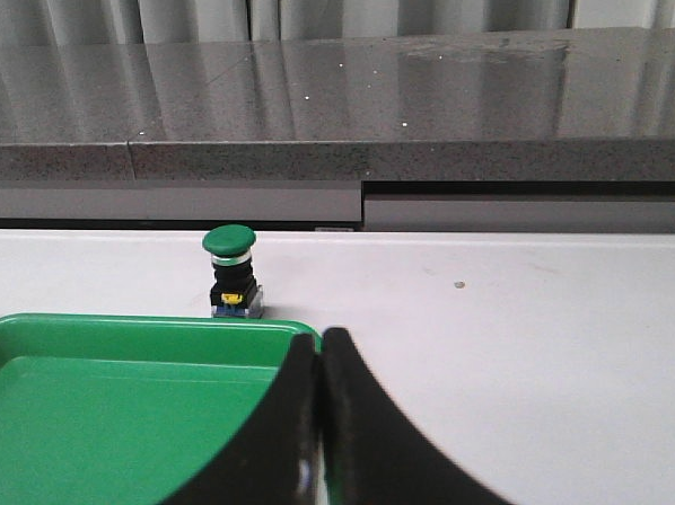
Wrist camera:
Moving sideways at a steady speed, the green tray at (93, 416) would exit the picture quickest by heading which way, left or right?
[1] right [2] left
2
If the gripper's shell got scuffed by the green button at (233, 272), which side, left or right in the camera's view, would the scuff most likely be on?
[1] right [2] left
2
